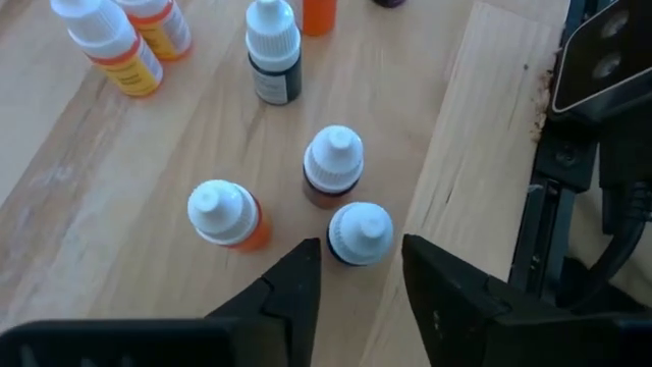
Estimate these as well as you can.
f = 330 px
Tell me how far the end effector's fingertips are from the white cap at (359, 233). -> 25 millimetres
